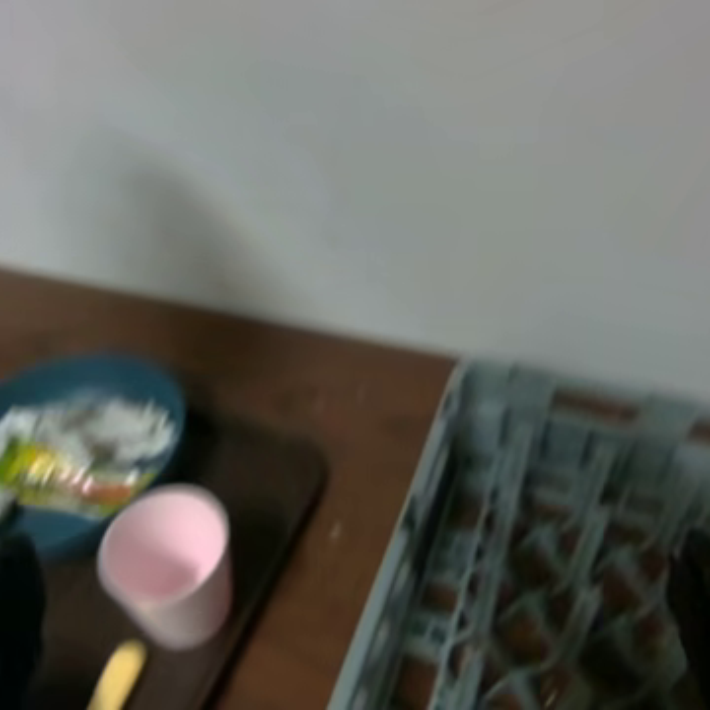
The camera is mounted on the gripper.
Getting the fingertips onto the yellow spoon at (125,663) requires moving 14.3 centimeters to the left, 28.1 centimeters down and 21.6 centimeters forward.
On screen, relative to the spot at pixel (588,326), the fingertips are lower.
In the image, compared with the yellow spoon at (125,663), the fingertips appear higher.
